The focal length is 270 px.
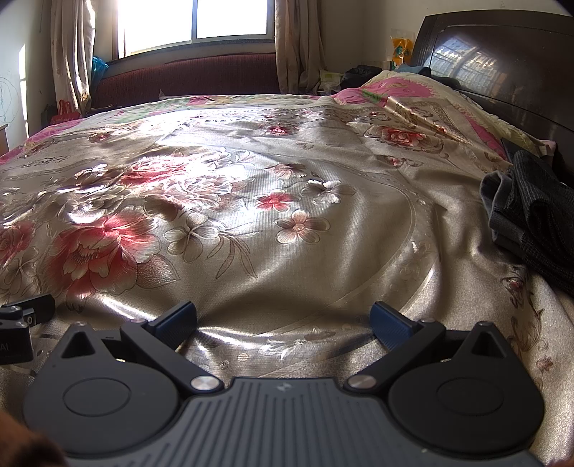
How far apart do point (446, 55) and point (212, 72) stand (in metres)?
1.438

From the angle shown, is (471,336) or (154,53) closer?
(471,336)

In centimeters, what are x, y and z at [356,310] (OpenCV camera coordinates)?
(3.6, 3.5, 14.0)

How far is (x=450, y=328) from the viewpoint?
123 millimetres

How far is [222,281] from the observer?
0.501 ft

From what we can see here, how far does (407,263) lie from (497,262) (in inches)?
3.56

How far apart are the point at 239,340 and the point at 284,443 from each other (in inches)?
3.62

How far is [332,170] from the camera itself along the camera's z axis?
0.910 ft

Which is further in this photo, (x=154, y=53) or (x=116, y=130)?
(x=154, y=53)

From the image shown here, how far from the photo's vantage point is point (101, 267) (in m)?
0.146

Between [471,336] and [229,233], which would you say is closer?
[471,336]

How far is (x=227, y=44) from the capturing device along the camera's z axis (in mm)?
1500

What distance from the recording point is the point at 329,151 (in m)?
0.359

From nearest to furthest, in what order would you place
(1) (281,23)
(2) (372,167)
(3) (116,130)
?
(2) (372,167)
(3) (116,130)
(1) (281,23)

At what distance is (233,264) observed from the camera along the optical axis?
16.2 centimetres

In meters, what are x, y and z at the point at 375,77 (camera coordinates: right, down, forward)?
(0.408, -0.814, 1.054)

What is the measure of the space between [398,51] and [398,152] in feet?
4.145

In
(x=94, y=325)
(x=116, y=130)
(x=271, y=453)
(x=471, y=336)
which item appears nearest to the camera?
(x=271, y=453)

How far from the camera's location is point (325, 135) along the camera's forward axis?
1.447ft

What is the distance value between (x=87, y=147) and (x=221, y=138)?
0.299 m

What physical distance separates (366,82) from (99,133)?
120.9 centimetres

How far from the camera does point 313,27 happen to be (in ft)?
4.574

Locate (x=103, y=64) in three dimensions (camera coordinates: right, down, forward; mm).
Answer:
(-1417, -1374, 1275)
